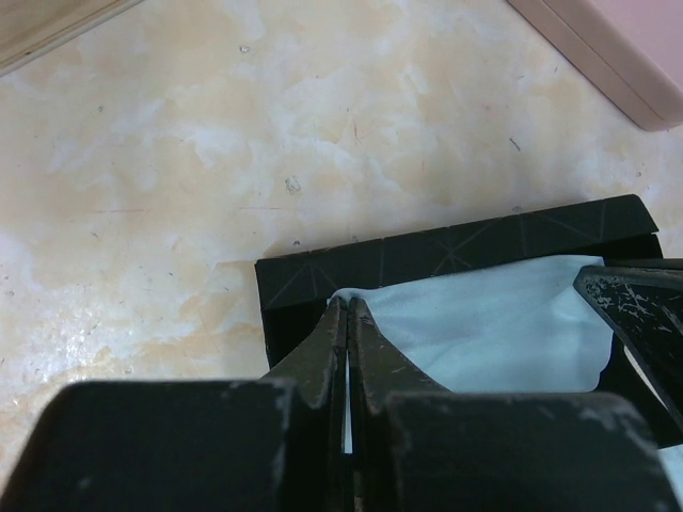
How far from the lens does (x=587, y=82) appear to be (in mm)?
201

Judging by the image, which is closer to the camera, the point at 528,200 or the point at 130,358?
the point at 130,358

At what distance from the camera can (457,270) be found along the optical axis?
0.501ft

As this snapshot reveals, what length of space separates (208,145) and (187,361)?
90mm

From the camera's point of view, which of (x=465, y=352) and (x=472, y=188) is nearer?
(x=465, y=352)

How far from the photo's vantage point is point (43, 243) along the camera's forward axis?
163 millimetres

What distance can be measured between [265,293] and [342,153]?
7.2 cm

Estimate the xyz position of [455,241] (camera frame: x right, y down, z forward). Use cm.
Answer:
(4.1, -0.6, 15.7)

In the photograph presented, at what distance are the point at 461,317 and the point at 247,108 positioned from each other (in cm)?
12.4

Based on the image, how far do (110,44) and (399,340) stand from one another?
16.8cm

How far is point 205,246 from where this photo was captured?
6.77 inches

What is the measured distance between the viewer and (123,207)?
0.551ft

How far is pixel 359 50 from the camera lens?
18.5 centimetres

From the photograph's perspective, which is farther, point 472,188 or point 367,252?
point 472,188

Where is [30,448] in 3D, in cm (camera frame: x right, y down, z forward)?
(-2.4, 1.5, 3.2)

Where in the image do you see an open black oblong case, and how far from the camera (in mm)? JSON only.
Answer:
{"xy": [321, 261], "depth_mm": 149}

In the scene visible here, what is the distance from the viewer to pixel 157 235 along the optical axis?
0.169 metres

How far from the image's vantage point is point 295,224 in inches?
6.99
